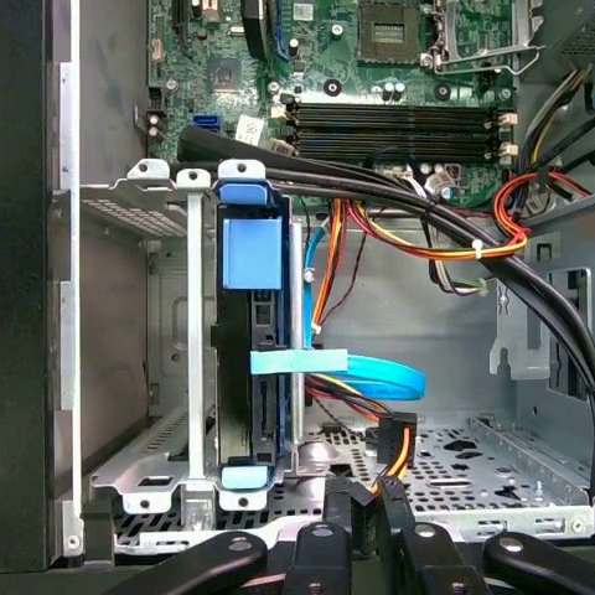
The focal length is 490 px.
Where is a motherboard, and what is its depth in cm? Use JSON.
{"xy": [315, 79], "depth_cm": 32.7}
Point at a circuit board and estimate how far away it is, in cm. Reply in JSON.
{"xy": [205, 74], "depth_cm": 32.0}
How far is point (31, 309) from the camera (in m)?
0.162
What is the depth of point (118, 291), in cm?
27.7
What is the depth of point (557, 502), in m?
0.208
